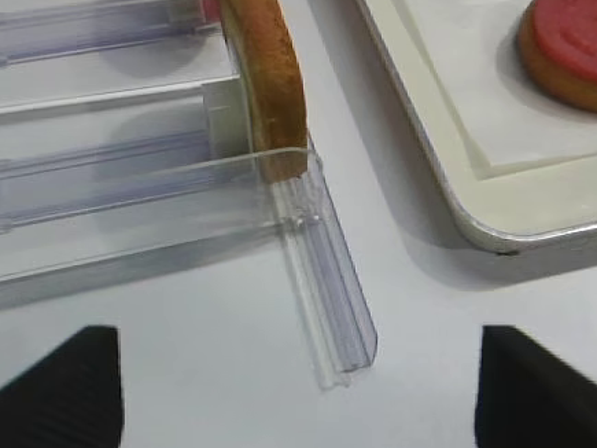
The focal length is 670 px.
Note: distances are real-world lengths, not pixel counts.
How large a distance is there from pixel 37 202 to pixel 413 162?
18.9 cm

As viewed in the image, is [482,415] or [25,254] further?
[25,254]

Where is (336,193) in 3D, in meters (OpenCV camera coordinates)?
(0.019, -0.016, 0.337)

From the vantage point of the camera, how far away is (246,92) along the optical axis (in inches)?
11.15

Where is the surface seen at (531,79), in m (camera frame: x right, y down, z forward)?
(0.130, -0.081, 0.376)

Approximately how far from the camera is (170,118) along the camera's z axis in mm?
360

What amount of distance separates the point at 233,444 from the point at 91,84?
0.214 m

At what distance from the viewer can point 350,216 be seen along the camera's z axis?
1.079 feet

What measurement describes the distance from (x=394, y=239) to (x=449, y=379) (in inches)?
2.80

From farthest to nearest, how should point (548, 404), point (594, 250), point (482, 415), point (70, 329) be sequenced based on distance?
point (594, 250) → point (70, 329) → point (482, 415) → point (548, 404)

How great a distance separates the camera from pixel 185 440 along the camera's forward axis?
0.270m

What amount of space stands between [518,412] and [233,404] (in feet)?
0.630

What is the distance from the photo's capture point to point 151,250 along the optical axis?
1.038ft

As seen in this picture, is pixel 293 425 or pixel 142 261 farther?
pixel 142 261

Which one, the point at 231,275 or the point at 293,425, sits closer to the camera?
the point at 293,425

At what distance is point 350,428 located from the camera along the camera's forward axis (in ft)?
0.898

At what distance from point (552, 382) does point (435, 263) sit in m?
0.223

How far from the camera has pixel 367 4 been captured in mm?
376

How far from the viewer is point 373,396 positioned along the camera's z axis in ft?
0.922

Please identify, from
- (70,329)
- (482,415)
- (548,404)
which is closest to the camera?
(548,404)

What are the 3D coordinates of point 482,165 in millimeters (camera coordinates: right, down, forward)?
(94, -30, 345)

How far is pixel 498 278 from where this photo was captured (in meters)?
0.312

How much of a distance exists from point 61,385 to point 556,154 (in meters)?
0.310
